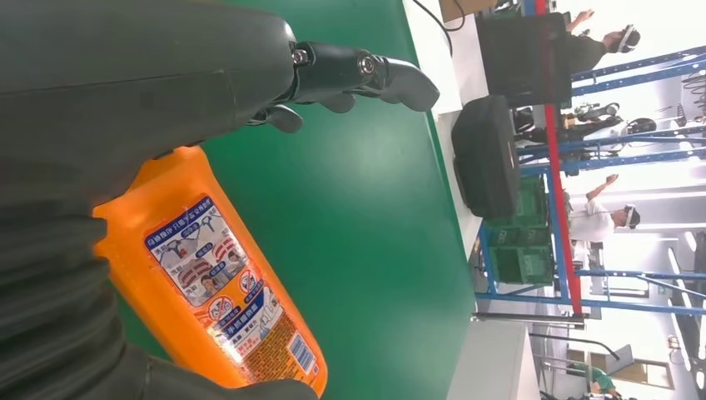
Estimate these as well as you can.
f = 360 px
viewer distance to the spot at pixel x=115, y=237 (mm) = 182
